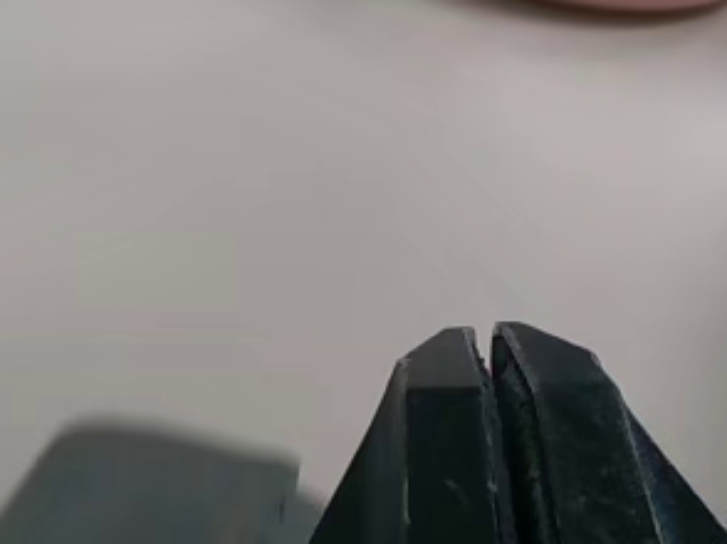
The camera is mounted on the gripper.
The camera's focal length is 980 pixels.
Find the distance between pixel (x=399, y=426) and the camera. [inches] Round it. 3
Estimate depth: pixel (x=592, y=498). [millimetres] 66
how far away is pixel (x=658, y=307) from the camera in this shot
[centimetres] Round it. 26
